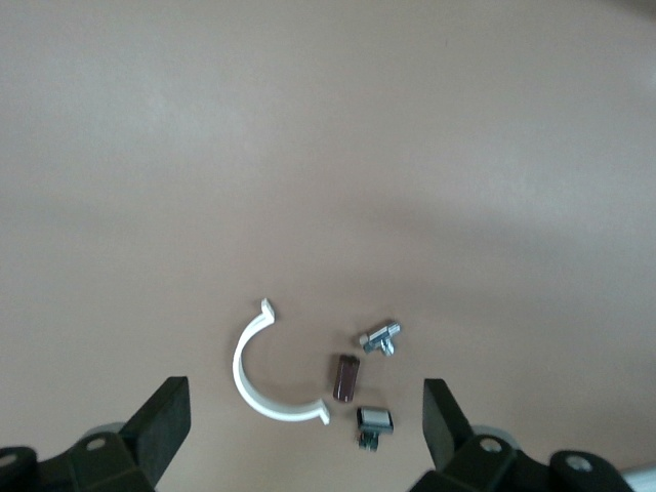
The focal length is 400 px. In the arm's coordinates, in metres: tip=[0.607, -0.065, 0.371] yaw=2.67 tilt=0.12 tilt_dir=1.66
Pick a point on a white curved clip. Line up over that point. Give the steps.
White curved clip: at (277, 410)
Going straight down, the gripper lands at: (305, 244)
Error right in the picture ~ -0.048 m
Error up in the picture ~ -0.238 m
Picture right, in the arm's axes = (cos(yaw), sin(yaw)) = (cos(2.67), sin(2.67)) = (-0.891, 0.454)
Picture up, in the arm's axes = (-sin(yaw), cos(yaw)) = (-0.454, -0.891)
Move = error right * picture right + error up * picture up = -0.048 * (-0.891, 0.454) + (-0.238) * (-0.454, -0.891) = (0.151, 0.190) m
Goal = tip + move = (0.607, -0.065) + (0.151, 0.190) = (0.758, 0.125) m
Distance to move = sqrt(0.151**2 + 0.190**2) = 0.243 m
Lined up to begin with (within 0.02 m)? 0.243 >= 0.02, so no
